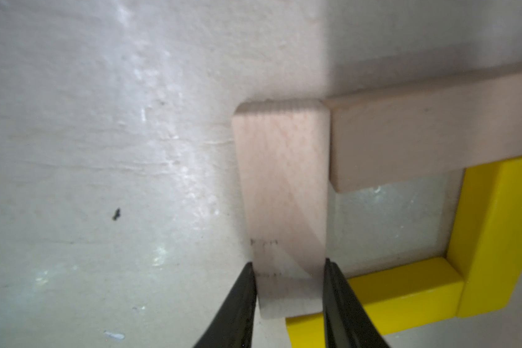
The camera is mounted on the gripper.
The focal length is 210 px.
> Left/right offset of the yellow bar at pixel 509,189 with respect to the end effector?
8.6 centimetres to the right.
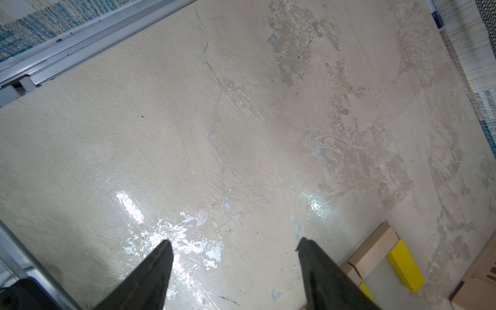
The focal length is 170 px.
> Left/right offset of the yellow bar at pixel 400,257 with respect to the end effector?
26.4 centimetres to the right.
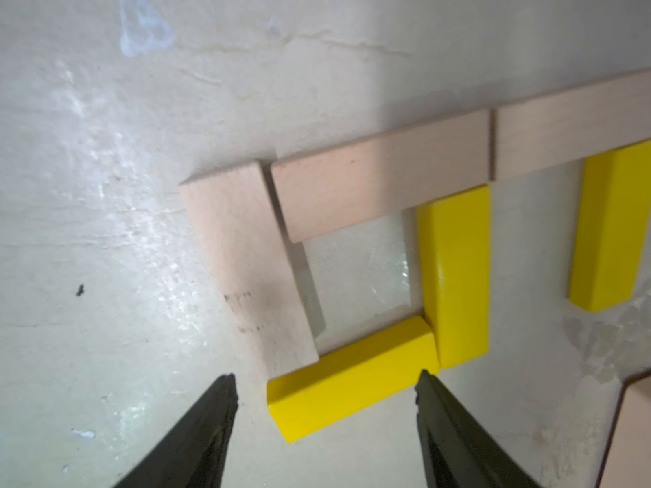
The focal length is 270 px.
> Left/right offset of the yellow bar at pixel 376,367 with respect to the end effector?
2.4 centimetres to the right.
